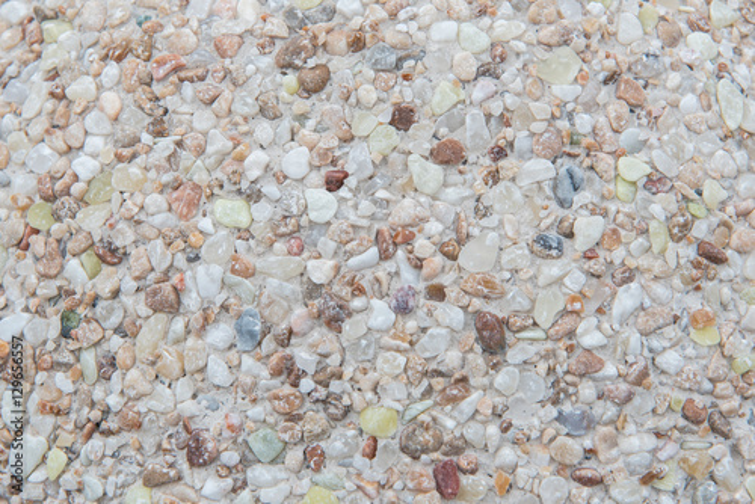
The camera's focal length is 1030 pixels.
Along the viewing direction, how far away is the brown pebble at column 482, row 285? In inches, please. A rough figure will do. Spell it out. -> eight inches
